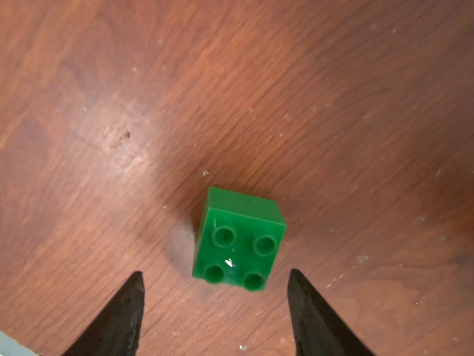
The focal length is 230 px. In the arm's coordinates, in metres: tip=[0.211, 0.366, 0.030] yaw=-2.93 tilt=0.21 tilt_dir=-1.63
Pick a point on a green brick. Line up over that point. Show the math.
Green brick: at (238, 240)
Spot straight below the gripper: (219, 284)
Error right in the image: about 0.007 m
Error up in the image: about 0.020 m
Image right, in the arm's axes = (cos(yaw), sin(yaw)) = (cos(-2.93), sin(-2.93)) = (-0.978, -0.210)
Image up, in the arm's axes = (-sin(yaw), cos(yaw)) = (0.210, -0.978)
Move = error right * image right + error up * image up = 0.007 * (-0.978, -0.210) + 0.020 * (0.210, -0.978) = (-0.003, -0.021) m
Goal = tip + move = (0.211, 0.366) + (-0.003, -0.021) = (0.208, 0.345) m
Length of the move = sqrt((-0.003)^2 + (-0.021)^2) = 0.021 m
Lined up before the move (within 0.02 m)? 0.021 >= 0.02, so no
